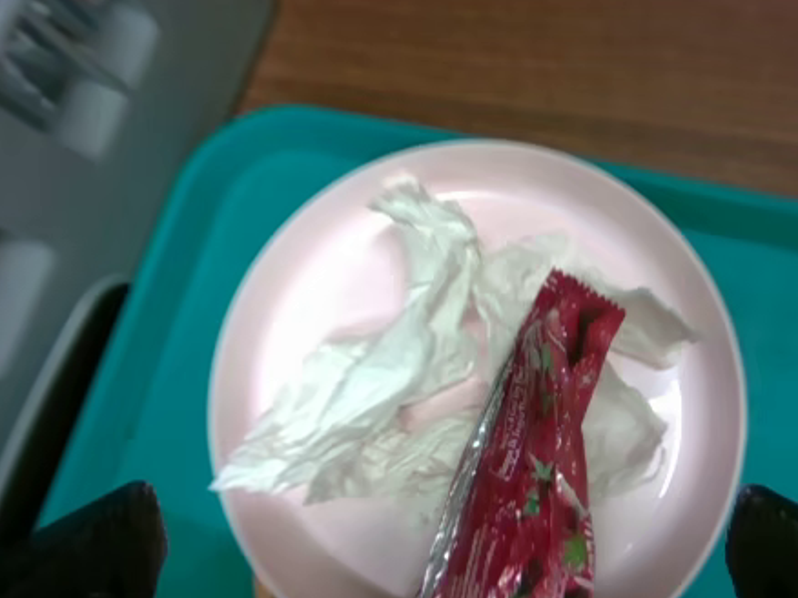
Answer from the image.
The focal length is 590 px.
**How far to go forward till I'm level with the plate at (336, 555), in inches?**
3.2 in in the pointing direction.

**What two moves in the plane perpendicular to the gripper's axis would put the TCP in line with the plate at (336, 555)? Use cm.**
It's 3.9 cm left and 10.0 cm down.

